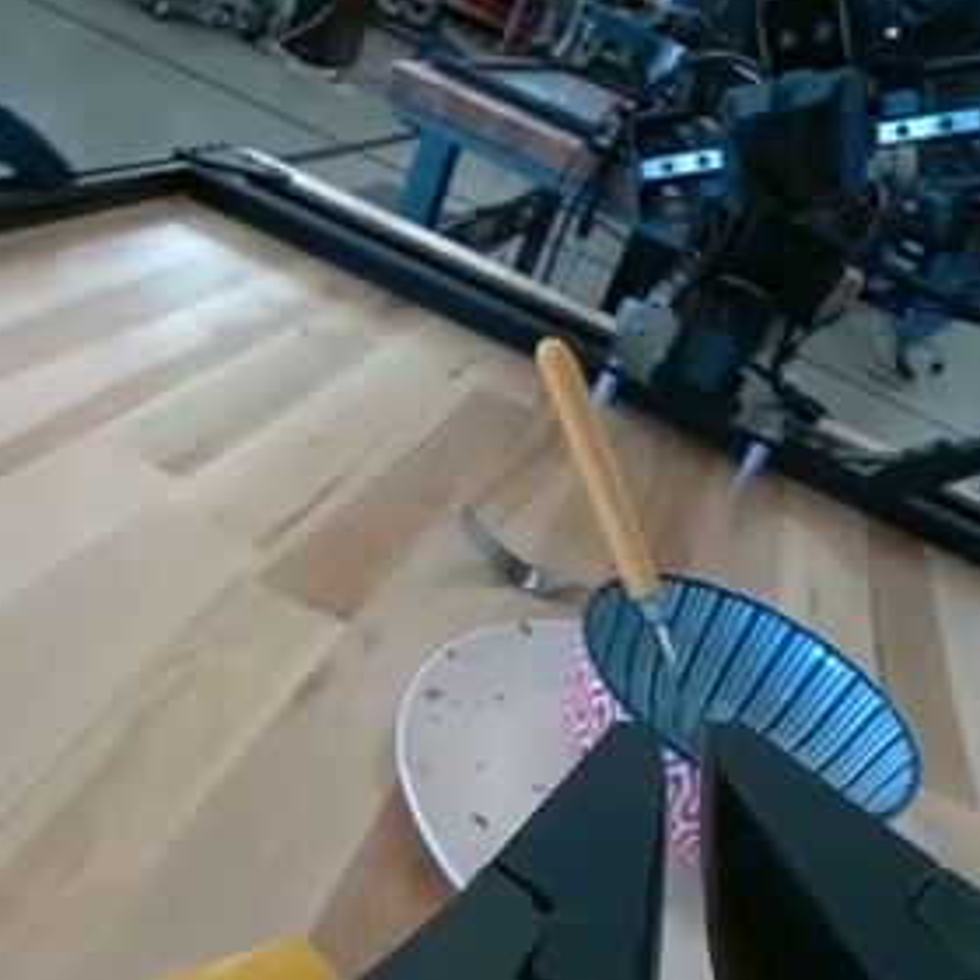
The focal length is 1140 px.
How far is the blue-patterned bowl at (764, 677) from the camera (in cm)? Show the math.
Physical size ≈ 10.7 cm
Edge pixels: (591, 676), (894, 708)
Size in the image = sqrt((894 - 591)^2 + (708 - 676)^2) = 305 px
Depth = focal length * physical size / size in the image = 1140 * 10.7 / 305 = 40.0 cm
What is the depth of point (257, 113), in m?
4.052
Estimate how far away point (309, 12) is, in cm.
480.7
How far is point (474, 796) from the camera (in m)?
0.359
